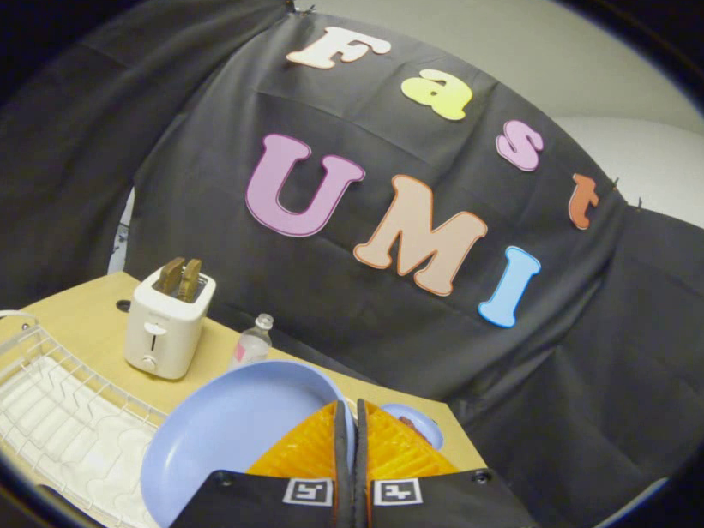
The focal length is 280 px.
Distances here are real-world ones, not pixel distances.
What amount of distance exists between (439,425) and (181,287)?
0.709m

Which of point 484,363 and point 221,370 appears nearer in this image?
point 221,370

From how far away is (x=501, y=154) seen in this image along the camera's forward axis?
2.502 ft

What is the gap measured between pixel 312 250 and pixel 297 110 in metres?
0.499

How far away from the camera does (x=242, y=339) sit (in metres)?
0.427

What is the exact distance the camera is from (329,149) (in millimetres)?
738

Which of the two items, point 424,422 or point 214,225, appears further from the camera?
point 214,225

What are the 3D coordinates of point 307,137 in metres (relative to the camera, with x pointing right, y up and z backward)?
(-0.127, 0.422, -0.728)

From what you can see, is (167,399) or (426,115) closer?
(167,399)

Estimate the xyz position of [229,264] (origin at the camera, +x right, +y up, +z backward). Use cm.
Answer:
(-34.9, 0.6, -75.0)

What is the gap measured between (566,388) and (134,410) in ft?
3.986

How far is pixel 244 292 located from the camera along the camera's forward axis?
765 millimetres

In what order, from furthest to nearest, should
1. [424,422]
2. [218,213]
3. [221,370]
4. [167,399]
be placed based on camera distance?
[218,213], [424,422], [221,370], [167,399]

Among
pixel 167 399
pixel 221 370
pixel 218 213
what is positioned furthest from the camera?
pixel 218 213

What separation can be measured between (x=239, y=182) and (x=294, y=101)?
33.6 cm

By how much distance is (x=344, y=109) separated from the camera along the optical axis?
723 millimetres

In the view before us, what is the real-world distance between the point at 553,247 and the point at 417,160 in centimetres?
58.0

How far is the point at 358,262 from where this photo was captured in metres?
0.772

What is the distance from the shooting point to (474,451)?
0.510 m

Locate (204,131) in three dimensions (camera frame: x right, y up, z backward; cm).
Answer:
(-43.8, 47.3, -67.2)

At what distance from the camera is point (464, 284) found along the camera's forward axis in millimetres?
797

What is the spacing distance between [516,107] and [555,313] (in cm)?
87.9

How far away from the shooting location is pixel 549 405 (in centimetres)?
70.2
